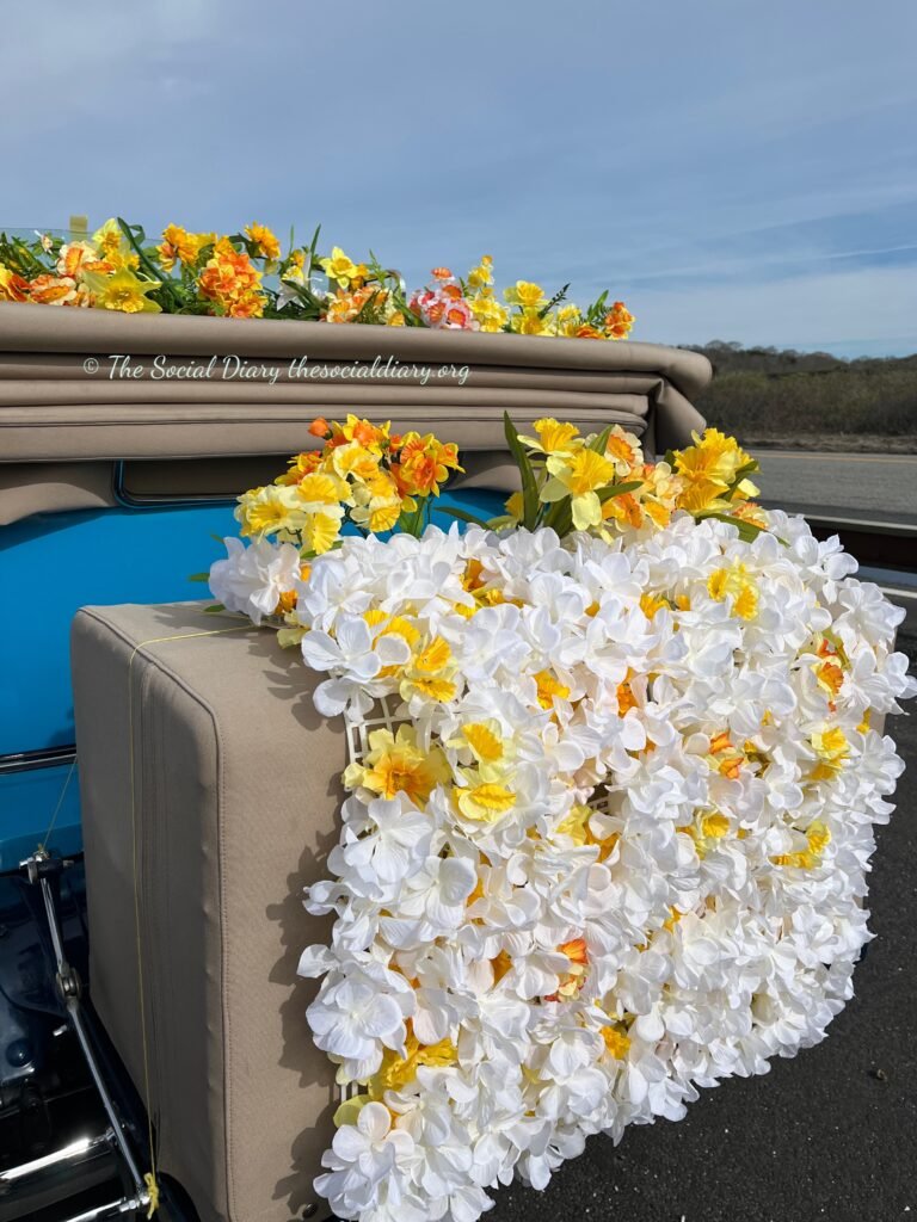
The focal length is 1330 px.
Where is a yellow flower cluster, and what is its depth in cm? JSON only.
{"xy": [631, 486], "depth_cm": 130.9}
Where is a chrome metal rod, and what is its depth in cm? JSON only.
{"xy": [82, 1032], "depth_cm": 125.7}
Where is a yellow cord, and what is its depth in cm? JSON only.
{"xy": [134, 851], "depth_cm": 121.0}
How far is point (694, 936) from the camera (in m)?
1.295
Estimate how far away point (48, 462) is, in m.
1.357
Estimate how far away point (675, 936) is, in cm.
128.0
